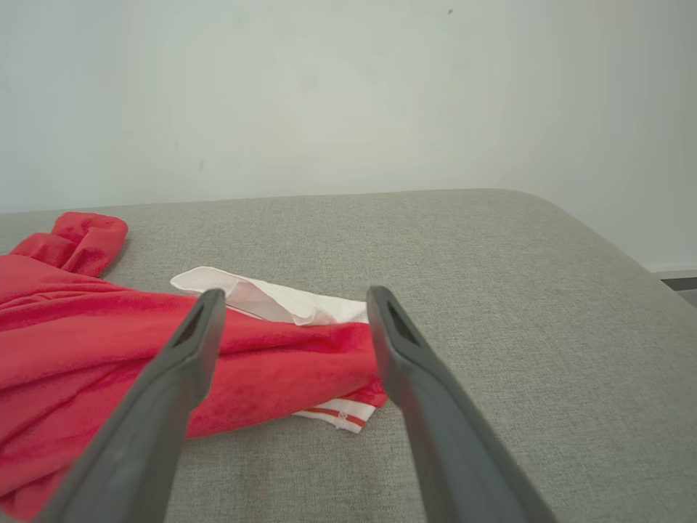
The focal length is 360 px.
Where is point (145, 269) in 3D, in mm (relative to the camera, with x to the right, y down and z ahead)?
(-183, 6, 305)

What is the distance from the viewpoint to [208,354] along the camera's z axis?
0.289 feet

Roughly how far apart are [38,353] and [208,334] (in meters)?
0.135

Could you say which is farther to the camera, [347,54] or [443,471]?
[347,54]

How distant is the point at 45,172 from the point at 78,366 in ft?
1.944

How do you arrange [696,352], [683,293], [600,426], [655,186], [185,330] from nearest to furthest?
[185,330], [600,426], [696,352], [655,186], [683,293]

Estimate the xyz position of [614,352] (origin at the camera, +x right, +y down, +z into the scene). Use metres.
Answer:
(0.187, 0.065, 0.262)

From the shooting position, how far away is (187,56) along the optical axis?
0.517 meters

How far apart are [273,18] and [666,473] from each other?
0.624 metres

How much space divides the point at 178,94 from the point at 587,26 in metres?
0.626

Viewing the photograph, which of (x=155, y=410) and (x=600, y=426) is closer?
(x=155, y=410)

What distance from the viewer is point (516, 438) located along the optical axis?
204 millimetres

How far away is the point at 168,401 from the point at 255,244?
287mm

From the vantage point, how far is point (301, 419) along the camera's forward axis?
20.2 centimetres

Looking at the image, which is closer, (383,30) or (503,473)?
(503,473)

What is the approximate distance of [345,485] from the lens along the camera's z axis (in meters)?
0.177

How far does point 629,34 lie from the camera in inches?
23.47

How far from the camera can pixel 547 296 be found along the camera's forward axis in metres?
0.308

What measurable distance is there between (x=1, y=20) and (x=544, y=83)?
817 mm

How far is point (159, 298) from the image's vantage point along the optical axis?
21.8cm

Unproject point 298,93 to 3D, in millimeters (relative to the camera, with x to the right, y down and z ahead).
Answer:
(-78, -259, 565)

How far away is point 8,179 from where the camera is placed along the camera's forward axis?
0.553m

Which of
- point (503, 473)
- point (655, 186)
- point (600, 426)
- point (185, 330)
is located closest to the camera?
point (503, 473)
